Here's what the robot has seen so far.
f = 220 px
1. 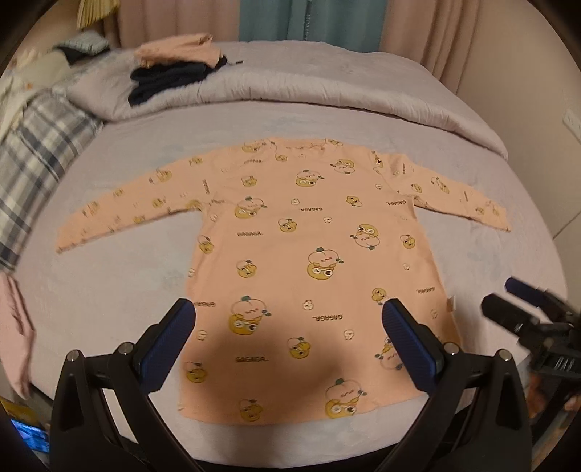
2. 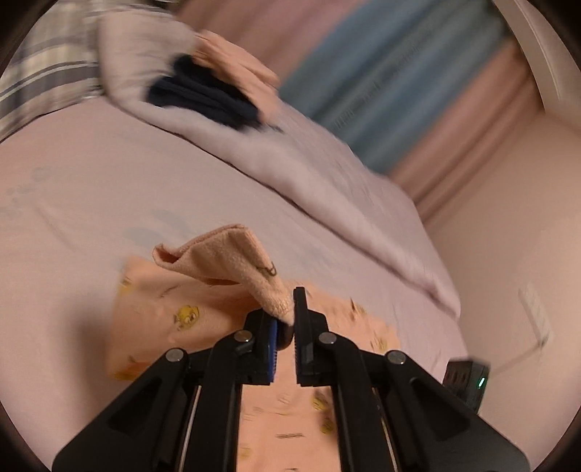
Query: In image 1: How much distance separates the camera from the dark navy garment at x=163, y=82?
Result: Roughly 40.3 centimeters.
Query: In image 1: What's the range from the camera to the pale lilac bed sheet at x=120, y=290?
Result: It's roughly 20.0 centimeters from the lens.
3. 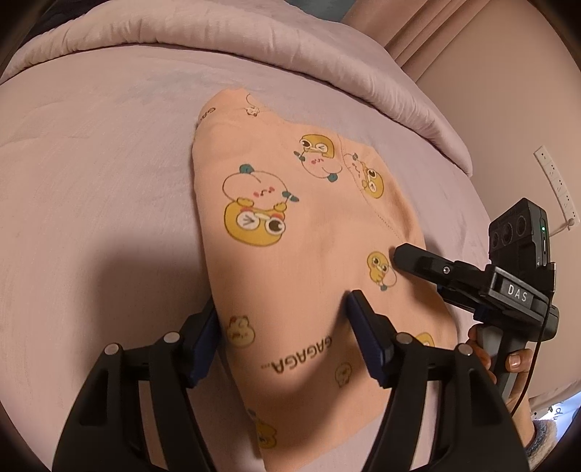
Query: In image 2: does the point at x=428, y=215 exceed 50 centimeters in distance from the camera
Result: Yes.
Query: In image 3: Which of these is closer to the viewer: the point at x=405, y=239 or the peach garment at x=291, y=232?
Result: Closer: the peach garment at x=291, y=232
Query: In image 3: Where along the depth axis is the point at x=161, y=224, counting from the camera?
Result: 10.2 centimeters or so.
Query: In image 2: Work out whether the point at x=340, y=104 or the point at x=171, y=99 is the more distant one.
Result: The point at x=340, y=104, I'd say.
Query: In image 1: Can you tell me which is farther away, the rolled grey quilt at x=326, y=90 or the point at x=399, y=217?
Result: The rolled grey quilt at x=326, y=90, I'd say.
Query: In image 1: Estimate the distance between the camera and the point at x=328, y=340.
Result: 19.5 centimeters.
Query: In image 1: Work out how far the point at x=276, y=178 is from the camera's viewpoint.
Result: The camera is 31.4 centimeters from the point at x=276, y=178.
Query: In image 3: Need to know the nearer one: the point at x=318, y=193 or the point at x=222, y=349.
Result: That's the point at x=222, y=349.
